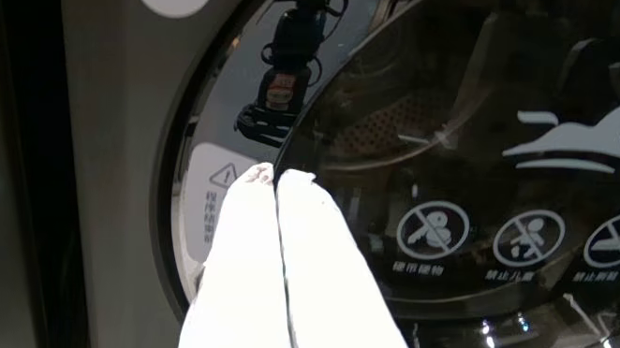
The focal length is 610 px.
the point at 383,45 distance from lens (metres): 0.383
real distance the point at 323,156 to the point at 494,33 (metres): 0.126
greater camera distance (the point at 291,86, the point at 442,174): point at 442,174
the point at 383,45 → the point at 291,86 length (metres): 0.058
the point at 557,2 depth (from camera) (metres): 0.394
